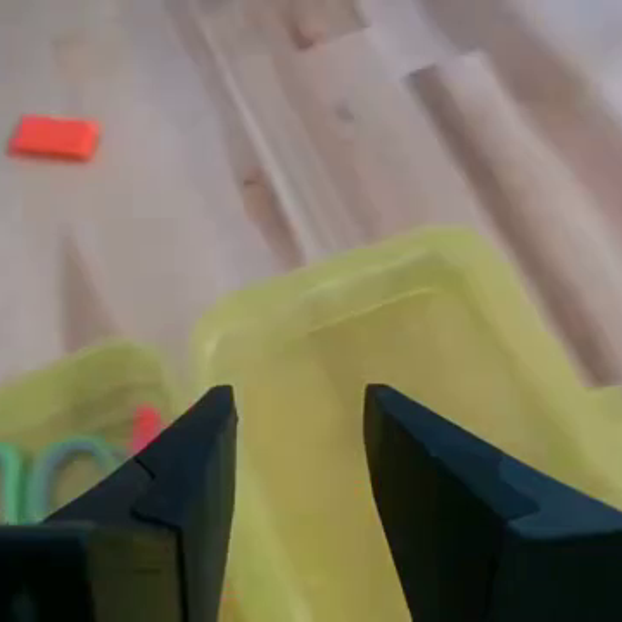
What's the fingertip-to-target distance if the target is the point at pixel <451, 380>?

My estimate: 0.15 metres.

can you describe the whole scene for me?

two dark gripper fingers reach in from the bottom over a pair of yellow containers on a wood-patterned surface. the left container holds something with green loops and something red, while the bigger one looks mostly empty. a small red-orange block lies on the wood off to the upper left.

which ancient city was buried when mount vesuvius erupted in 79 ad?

pompeii

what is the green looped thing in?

it's in the yellow container on the left.

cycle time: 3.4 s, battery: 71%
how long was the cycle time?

the cycle time was 3.4 s.

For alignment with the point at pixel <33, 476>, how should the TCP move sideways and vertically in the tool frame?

0.10 metres to the left and 0.09 metres down, roughly.

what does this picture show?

it's a blurry view past two dark gripper fingers of yellow containers and a small red-orange block on a wooden surface.

